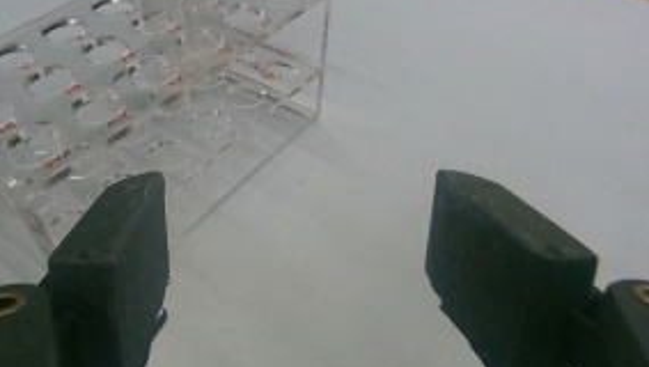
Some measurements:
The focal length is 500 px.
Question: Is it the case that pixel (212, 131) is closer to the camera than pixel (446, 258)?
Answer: No

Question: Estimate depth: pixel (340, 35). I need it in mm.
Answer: 324 millimetres

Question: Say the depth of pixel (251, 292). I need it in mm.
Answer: 188 millimetres

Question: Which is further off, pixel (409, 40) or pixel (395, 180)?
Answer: Pixel (409, 40)

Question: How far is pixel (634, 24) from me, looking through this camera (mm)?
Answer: 351 millimetres

